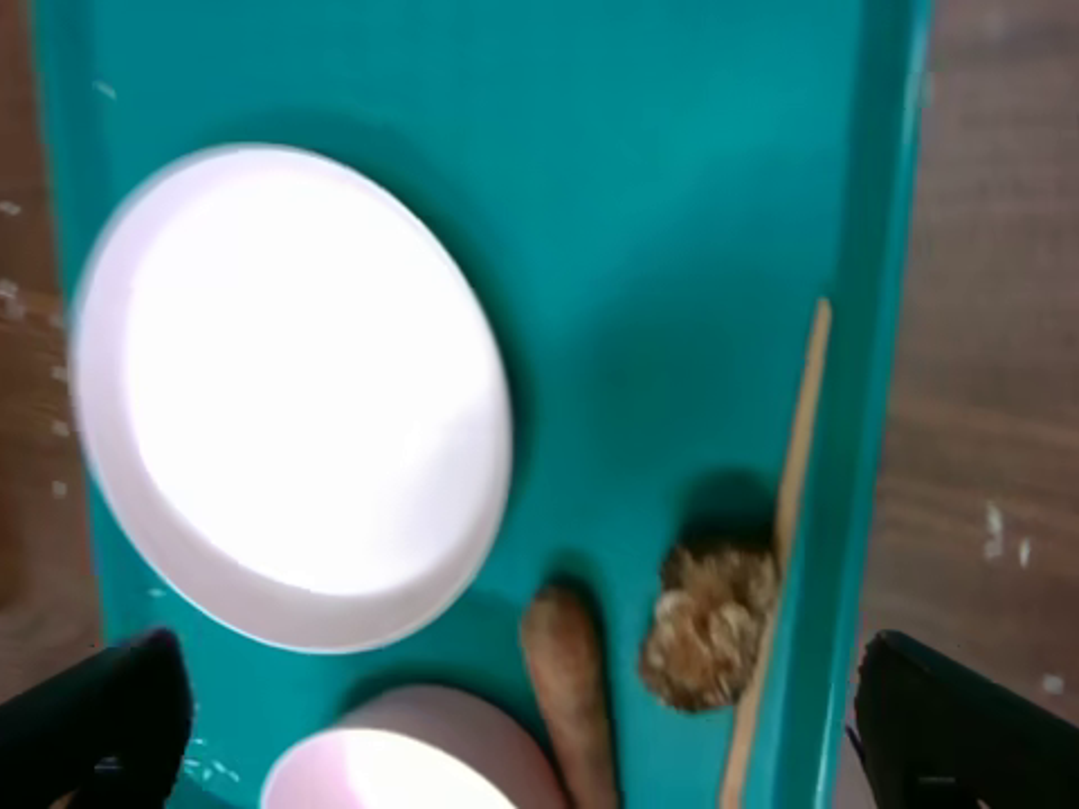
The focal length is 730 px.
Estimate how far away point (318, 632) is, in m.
0.29
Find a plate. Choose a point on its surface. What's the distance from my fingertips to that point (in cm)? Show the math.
Where the fingertips would meet: at (518, 669), depth ≈ 9.5 cm
Plate: at (291, 394), depth ≈ 28.3 cm
Forward = object depth − fingertip depth = 28.3 − 9.5 = 18.8 cm
Right of the fingertips ≈ -8.9 cm
Down from the fingertips ≈ -3.8 cm
Distance = √(forward² + right² + down²) = √(18.8² + (-8.9)² + (-3.8)²) = 21.1 cm
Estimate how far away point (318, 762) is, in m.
0.26
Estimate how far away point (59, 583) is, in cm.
35.6
